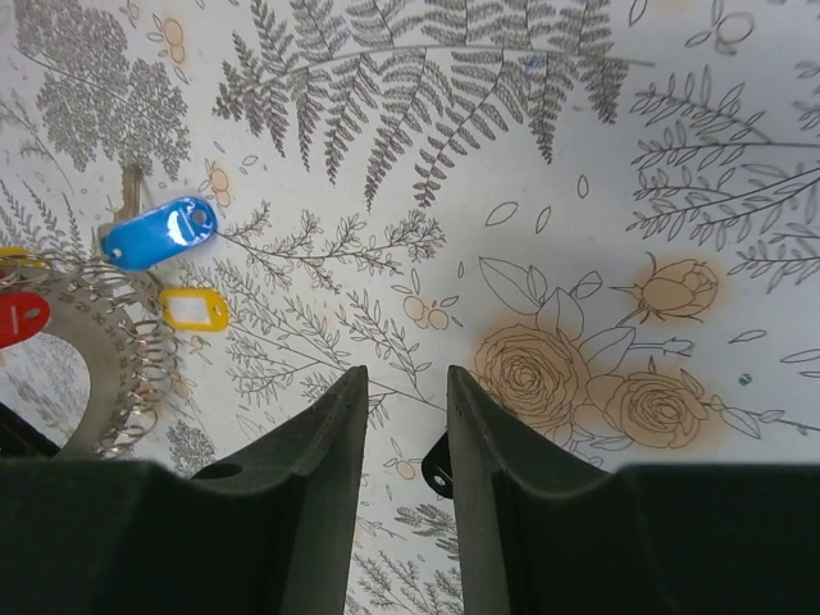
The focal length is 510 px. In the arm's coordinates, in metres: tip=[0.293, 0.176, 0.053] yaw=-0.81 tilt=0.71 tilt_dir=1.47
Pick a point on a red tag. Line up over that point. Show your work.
Red tag: pixel (23, 310)
Going straight down, the gripper lands at: (461, 333)
Gap right in the image: about -0.144 m
Gap up in the image: about 0.006 m
Image right, in the arm's axes = (cos(yaw), sin(yaw)) = (cos(-0.81), sin(-0.81)) = (0.689, -0.724)
Image up, in the arm's axes = (-sin(yaw), cos(yaw)) = (0.724, 0.689)
Move = gap right * image right + gap up * image up = -0.144 * (0.689, -0.724) + 0.006 * (0.724, 0.689) = (-0.095, 0.108) m
Goal = tip + move = (0.293, 0.176) + (-0.095, 0.108) = (0.198, 0.284) m
Length of the move = sqrt((-0.095)^2 + 0.108^2) = 0.144 m
Lined up already (within 0.02 m)? 0.144 >= 0.02, so no
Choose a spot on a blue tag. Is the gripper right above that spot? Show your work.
Blue tag: pixel (172, 229)
Going straight down, the gripper lands at: (461, 333)
Gap right in the image: about -0.124 m
Gap up in the image: about 0.029 m
Image right, in the arm's axes = (cos(yaw), sin(yaw)) = (cos(-0.81), sin(-0.81)) = (0.689, -0.724)
Image up, in the arm's axes = (-sin(yaw), cos(yaw)) = (0.724, 0.689)
Move = gap right * image right + gap up * image up = -0.124 * (0.689, -0.724) + 0.029 * (0.724, 0.689) = (-0.064, 0.110) m
Goal = tip + move = (0.293, 0.176) + (-0.064, 0.110) = (0.229, 0.286) m
Length of the move = sqrt((-0.064)^2 + 0.110^2) = 0.127 m
Lined up (within 0.02 m)? 0.127 >= 0.02, so no
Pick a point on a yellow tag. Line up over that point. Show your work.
Yellow tag: pixel (188, 308)
Going straight down, the gripper lands at: (461, 333)
Gap right in the image: about -0.152 m
Gap up in the image: about -0.017 m, after correcting for the viewing angle (in raw pixels, the point is above the landing spot)
Image right, in the arm's axes = (cos(yaw), sin(yaw)) = (cos(-0.81), sin(-0.81)) = (0.689, -0.724)
Image up, in the arm's axes = (-sin(yaw), cos(yaw)) = (0.724, 0.689)
Move = gap right * image right + gap up * image up = -0.152 * (0.689, -0.724) + (-0.017) * (0.724, 0.689) = (-0.117, 0.098) m
Goal = tip + move = (0.293, 0.176) + (-0.117, 0.098) = (0.176, 0.274) m
Length of the move = sqrt((-0.117)^2 + 0.098^2) = 0.153 m
Lined up already (within 0.02 m)? 0.153 >= 0.02, so no
